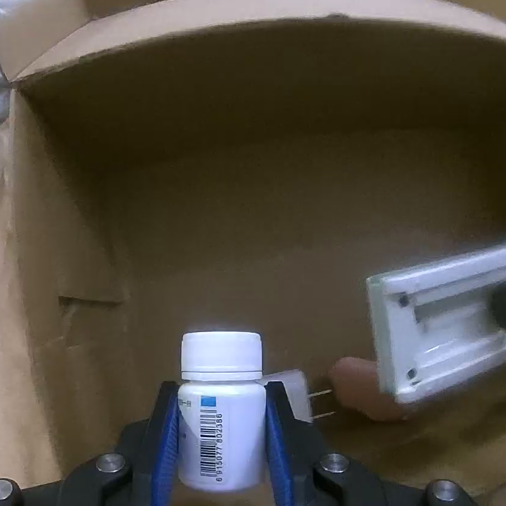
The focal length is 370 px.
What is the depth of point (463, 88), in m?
0.147
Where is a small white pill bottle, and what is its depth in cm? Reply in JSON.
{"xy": [220, 394], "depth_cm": 9.9}
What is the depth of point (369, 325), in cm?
19.8
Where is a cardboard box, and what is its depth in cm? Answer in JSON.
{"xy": [233, 143], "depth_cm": 20.2}
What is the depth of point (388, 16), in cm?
10.3
